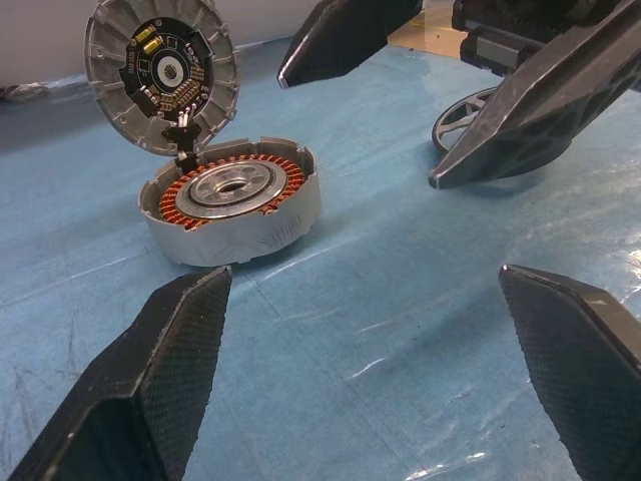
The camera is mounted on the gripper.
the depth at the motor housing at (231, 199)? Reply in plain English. From where the picture was taken, the motor housing at (231, 199) is about 0.197 m away.
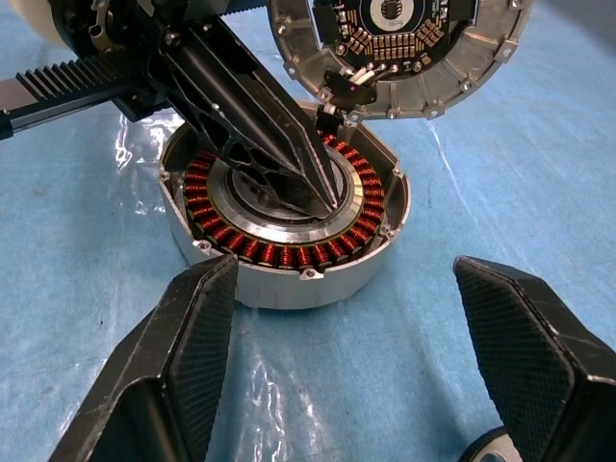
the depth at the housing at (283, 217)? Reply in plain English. From where the picture was taken, the housing at (283, 217) is about 0.130 m away.
